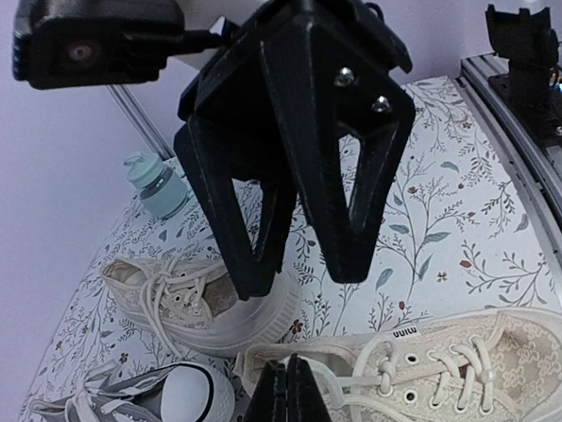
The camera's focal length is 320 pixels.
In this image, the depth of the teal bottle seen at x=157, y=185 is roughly 513mm.
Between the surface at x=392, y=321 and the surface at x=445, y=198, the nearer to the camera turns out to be the surface at x=392, y=321.
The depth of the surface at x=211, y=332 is 273mm.
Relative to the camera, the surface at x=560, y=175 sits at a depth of 259mm.
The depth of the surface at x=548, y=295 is 195mm.
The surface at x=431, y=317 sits 239mm from the camera.
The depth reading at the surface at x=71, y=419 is 233mm.
